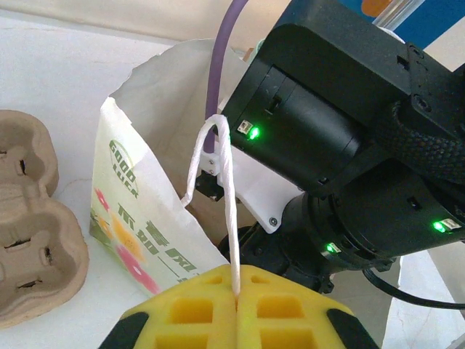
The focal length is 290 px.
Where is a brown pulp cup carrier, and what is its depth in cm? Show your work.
Pixel: (44, 256)
Endpoints: (44, 126), (44, 313)
Size in pixels = 313 - 126 = 187 px
True size ≈ 19.0 cm
Depth = focal length * true size / size in pixels = 290 * 19.0 / 187 = 29.5 cm
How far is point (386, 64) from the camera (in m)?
0.10
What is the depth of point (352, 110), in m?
0.11
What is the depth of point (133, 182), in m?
0.16
